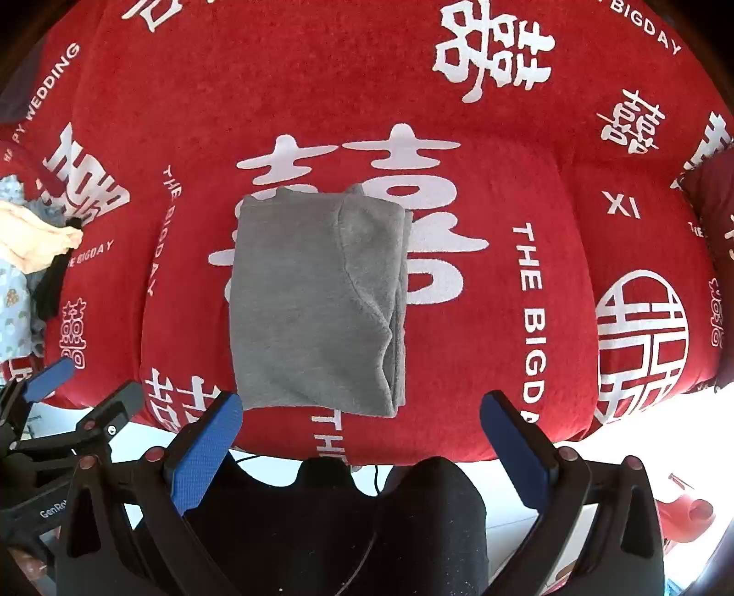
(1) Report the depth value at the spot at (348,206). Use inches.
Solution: Around 13.2 in.
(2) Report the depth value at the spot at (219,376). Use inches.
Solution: Around 15.0 in.
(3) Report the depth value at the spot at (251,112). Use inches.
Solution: Around 13.7 in.
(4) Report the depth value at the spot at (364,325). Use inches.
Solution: Around 11.9 in.
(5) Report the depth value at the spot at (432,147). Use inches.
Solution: Around 16.1 in.
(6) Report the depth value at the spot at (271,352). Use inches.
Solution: Around 12.4 in.
